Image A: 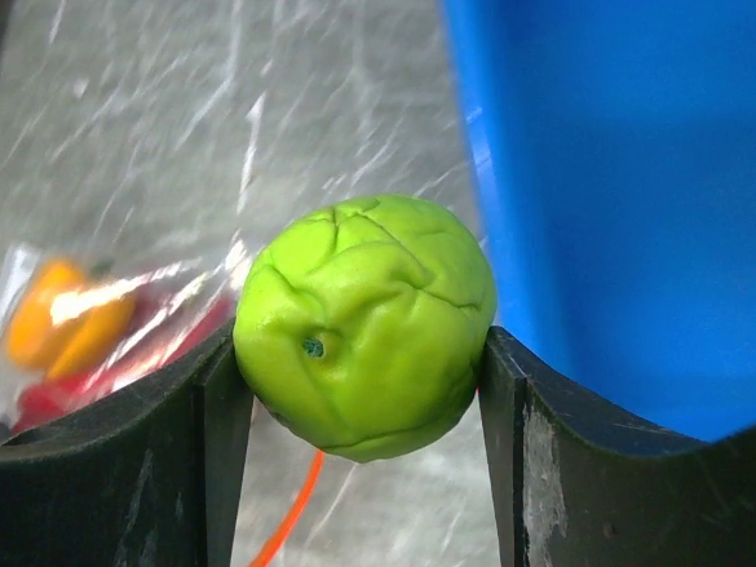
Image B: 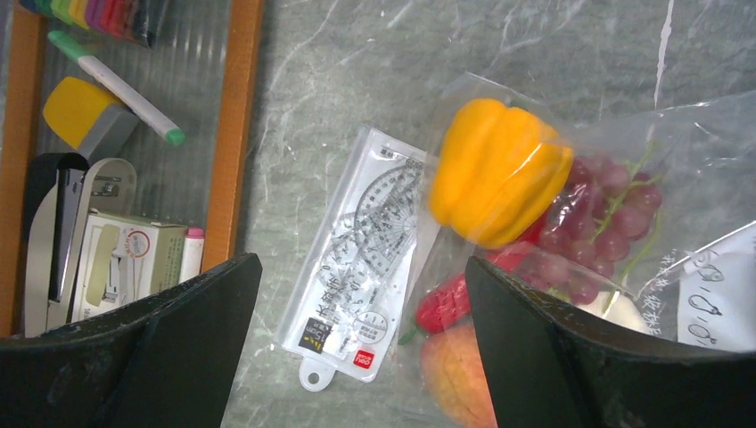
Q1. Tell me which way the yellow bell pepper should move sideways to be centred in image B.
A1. left

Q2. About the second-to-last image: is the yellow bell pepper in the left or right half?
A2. left

